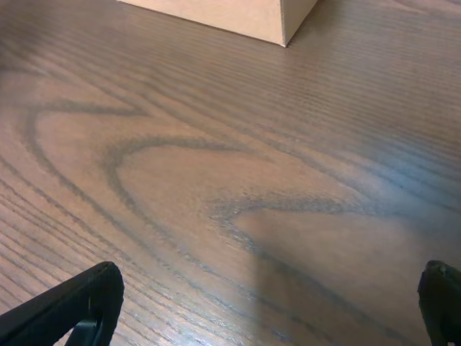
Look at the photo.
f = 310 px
Could you estimate how far the box at x=265, y=19 is from the fingertips of the gripper (mm)?
=> Roughly 212 millimetres.
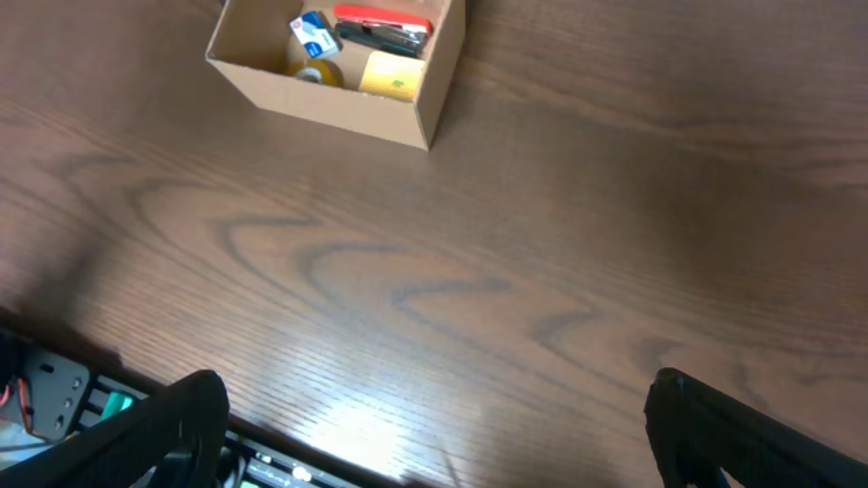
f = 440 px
Could you estimate how far the box at x=254, y=46 is from the fingertips of the gripper (mm)?
=> Roughly 434 millimetres.
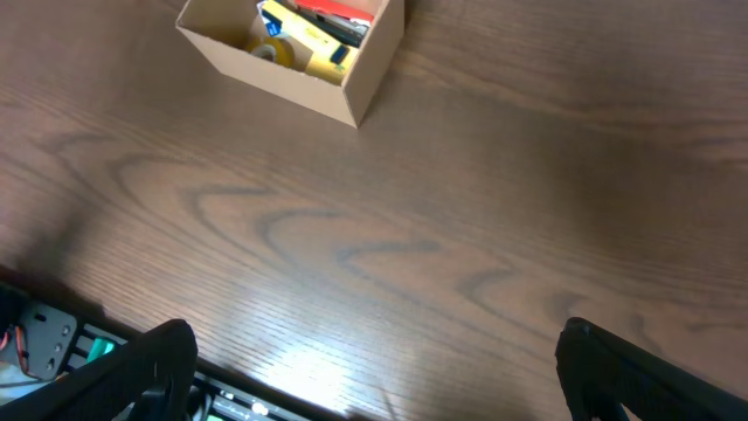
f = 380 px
Could you estimate how far the box at x=219, y=23 is from the fingertips of the gripper (mm)?
=> Roughly 435 millimetres.
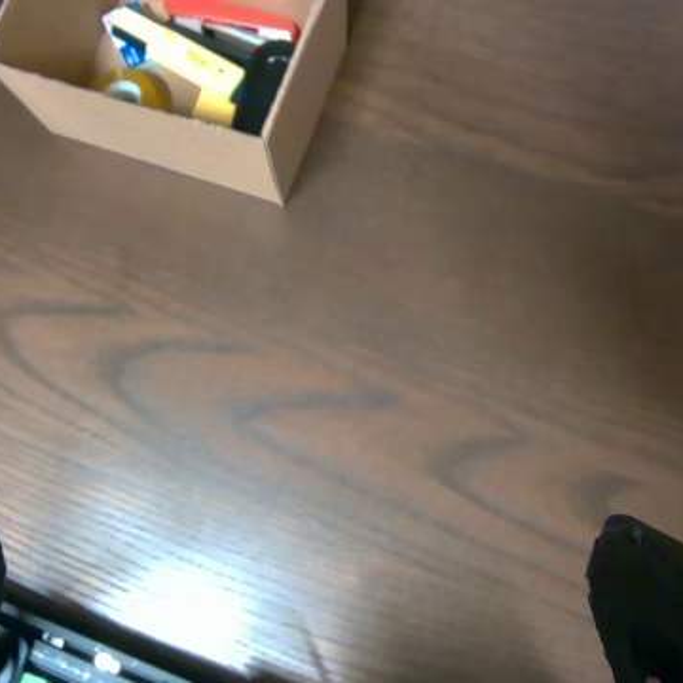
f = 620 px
Could you estimate how far the box at x=46, y=50 is from the fingertips of the gripper (mm)?
=> Roughly 440 millimetres.
